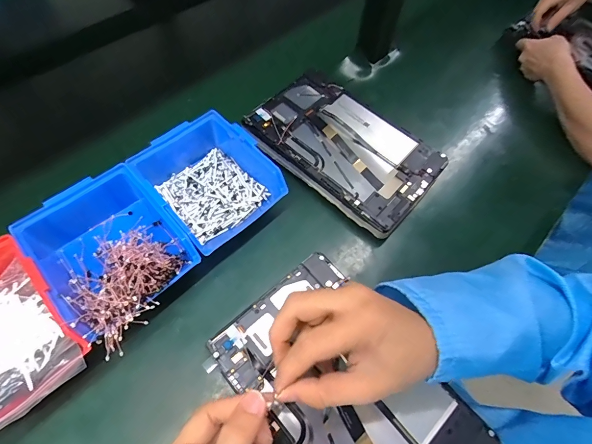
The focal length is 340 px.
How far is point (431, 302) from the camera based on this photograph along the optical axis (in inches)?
11.08

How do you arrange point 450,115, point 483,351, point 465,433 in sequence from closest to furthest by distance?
point 483,351, point 465,433, point 450,115

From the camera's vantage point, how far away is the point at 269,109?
0.479m

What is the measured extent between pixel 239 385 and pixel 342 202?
0.229 m

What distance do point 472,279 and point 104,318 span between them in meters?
0.343

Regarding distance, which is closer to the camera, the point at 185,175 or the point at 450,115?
the point at 185,175

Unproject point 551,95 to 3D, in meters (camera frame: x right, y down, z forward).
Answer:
(0.403, -0.199, 0.534)

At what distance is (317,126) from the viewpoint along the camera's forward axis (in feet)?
1.522

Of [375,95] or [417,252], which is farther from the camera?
[375,95]

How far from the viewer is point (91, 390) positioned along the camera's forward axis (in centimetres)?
31.7

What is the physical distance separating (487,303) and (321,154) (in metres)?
0.258

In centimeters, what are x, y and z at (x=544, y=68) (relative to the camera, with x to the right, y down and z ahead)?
(38.7, -24.0, 52.8)

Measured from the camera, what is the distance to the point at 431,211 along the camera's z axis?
0.455 meters

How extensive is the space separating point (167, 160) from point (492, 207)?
447 millimetres

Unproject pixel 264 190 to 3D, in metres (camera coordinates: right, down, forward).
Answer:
(-0.039, -0.039, 0.417)

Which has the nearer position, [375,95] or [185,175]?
[185,175]

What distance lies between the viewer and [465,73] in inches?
27.43

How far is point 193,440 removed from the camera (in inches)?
9.25

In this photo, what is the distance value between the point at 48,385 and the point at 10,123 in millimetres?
782

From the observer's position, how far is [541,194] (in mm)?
490

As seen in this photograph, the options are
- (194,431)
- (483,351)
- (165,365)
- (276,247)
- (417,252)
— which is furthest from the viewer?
(417,252)

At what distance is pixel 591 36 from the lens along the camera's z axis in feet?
2.001

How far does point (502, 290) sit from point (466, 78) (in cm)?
54.9
